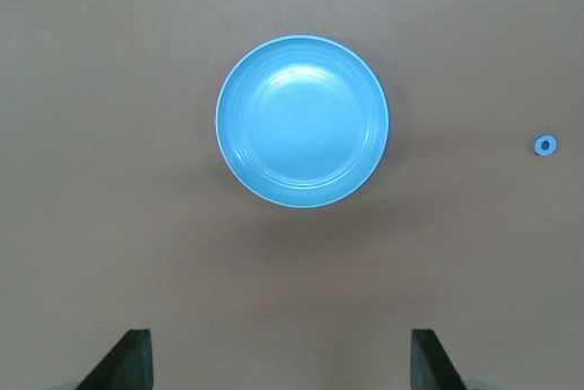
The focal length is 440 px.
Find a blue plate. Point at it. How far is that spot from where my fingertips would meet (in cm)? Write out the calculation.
Where the fingertips would meet: pixel (282, 338), depth: about 16.4 cm
Blue plate: pixel (302, 107), depth: about 51.4 cm
Ahead = object depth - fingertip depth = 51.4 - 16.4 = 35.0 cm
Right of the fingertips: about 0.2 cm
Down from the fingertips: about -13.7 cm
Straight-line distance = sqrt(ahead^2 + right^2 + down^2) = sqrt(35.0^2 + 0.2^2 + (-13.7)^2) = 37.6 cm
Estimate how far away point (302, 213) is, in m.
0.550
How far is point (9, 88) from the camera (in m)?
0.521
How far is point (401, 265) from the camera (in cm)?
56.3
